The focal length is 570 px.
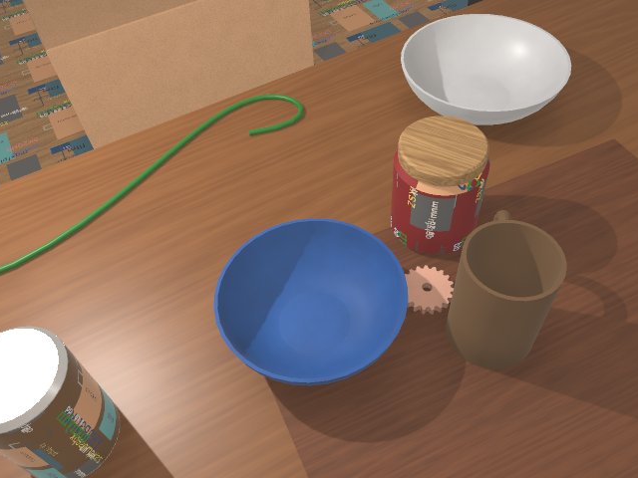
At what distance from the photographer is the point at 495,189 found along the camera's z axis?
1.908 ft

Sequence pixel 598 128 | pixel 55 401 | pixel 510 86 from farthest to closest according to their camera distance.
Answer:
pixel 510 86, pixel 598 128, pixel 55 401

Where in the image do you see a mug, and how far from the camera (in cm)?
(509, 271), 46.6 cm

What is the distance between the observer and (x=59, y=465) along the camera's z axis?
397 millimetres

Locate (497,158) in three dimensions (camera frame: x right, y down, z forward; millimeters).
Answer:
(190, -85, 609)

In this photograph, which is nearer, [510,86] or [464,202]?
[464,202]

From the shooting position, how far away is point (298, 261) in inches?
20.45

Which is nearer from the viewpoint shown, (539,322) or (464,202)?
(539,322)

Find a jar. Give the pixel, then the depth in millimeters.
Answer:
(439, 183), 461 millimeters

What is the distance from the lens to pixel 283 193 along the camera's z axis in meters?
0.60

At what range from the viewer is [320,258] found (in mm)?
519

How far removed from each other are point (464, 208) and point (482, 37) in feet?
1.03

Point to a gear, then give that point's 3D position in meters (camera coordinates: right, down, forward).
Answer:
(431, 297), at (0.098, 0.051, 0.498)

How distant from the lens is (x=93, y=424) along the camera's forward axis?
15.88 inches

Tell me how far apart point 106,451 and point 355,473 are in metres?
0.19

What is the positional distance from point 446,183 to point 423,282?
0.316 feet

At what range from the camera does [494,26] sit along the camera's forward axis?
68.9cm

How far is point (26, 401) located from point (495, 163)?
0.48 m

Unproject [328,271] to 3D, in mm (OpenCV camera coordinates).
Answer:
(9, 29, 519)

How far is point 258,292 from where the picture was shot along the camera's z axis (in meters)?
0.50
